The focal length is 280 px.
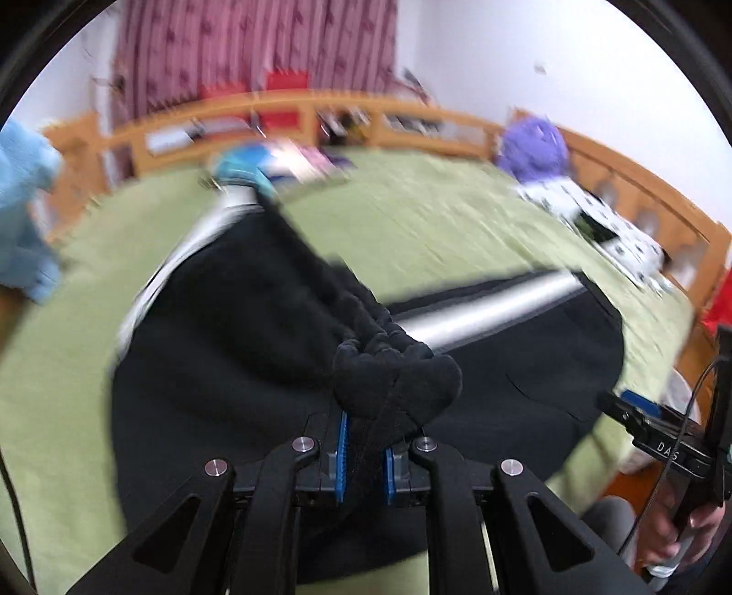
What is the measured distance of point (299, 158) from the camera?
2.011ft

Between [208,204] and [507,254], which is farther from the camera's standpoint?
[208,204]

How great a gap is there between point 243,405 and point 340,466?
148 mm

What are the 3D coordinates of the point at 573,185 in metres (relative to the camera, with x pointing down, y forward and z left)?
(-0.609, 0.903, -0.966)

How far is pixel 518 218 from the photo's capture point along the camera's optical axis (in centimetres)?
70.6

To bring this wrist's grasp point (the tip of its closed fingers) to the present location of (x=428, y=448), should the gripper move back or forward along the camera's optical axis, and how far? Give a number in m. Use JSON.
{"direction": "back", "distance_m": 0.053}

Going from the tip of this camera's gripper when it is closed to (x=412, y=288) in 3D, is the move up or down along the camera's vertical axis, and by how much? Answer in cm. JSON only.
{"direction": "up", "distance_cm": 7.9}

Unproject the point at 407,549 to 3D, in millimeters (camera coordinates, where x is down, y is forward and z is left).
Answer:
(167, 152, -34)

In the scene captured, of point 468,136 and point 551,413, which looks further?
point 468,136

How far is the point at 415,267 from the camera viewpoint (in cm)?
44.4

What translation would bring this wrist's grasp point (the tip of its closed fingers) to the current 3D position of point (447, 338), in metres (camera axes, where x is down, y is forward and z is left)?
(-0.013, 0.183, -0.099)

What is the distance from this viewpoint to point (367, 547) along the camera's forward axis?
15.0 cm

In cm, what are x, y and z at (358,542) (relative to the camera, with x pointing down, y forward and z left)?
(15.6, 15.2, 0.2)

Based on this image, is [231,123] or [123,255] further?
[231,123]

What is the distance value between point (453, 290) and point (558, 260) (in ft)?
1.29

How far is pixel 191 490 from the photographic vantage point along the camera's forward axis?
0.172ft

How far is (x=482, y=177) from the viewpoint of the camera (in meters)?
1.01

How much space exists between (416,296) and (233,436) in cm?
26.1

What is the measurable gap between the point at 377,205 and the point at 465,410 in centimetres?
51.3

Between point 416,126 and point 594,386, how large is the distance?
2199 mm

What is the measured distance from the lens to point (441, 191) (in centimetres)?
76.1

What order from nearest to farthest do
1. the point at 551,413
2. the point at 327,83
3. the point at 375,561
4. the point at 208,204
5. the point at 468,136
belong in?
the point at 375,561 < the point at 551,413 < the point at 208,204 < the point at 468,136 < the point at 327,83

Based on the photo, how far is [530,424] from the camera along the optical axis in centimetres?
23.4

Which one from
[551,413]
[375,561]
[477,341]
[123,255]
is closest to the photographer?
[375,561]

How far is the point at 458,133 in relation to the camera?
1.45 meters

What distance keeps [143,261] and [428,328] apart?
510 millimetres

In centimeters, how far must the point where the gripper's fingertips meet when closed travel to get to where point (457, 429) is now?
14.8
